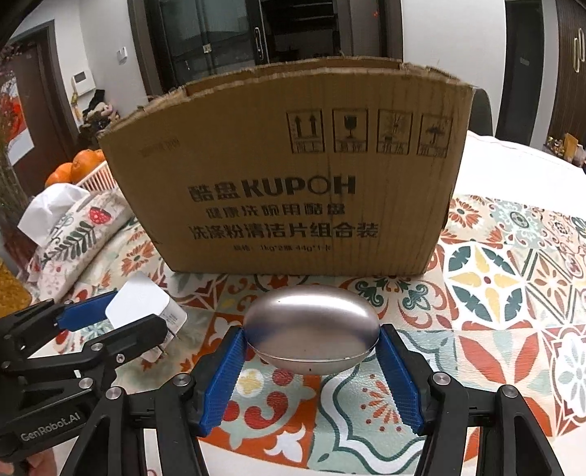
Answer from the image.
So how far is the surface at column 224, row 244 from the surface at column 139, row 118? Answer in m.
0.110 metres
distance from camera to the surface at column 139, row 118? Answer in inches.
4.6 inches
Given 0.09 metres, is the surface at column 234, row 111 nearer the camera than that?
No
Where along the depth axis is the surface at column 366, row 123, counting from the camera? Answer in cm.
10.6 centimetres
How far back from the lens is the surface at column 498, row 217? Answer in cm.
22.2 centimetres
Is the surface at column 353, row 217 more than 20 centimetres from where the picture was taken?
No
